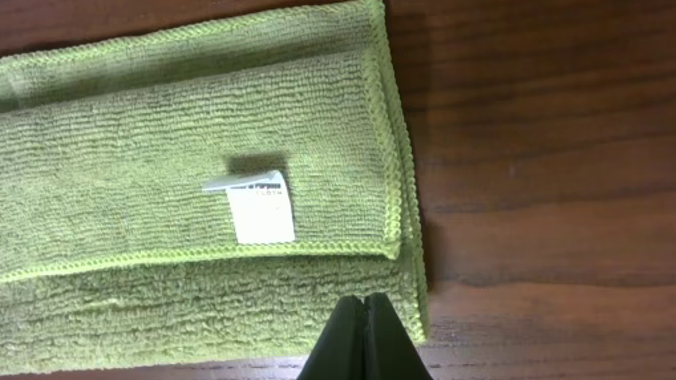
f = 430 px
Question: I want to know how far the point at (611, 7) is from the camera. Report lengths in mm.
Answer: 124

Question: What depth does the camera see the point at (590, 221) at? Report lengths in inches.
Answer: 5

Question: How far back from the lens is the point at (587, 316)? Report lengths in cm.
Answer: 14

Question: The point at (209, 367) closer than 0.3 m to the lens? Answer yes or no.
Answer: Yes

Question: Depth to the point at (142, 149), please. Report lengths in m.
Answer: 0.15

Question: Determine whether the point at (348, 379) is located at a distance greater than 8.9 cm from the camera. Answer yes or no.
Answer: No

